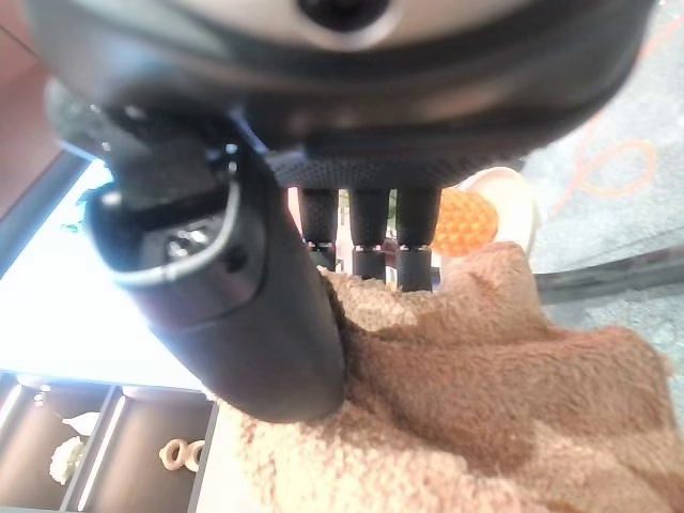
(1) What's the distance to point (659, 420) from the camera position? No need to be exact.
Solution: About 0.08 meters
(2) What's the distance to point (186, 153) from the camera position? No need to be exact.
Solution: About 0.05 meters
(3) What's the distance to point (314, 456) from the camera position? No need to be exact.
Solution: About 0.08 meters
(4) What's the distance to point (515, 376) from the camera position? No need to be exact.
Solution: About 0.08 meters
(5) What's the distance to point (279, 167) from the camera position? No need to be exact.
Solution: About 0.07 meters
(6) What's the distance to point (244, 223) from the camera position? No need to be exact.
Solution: About 0.05 meters
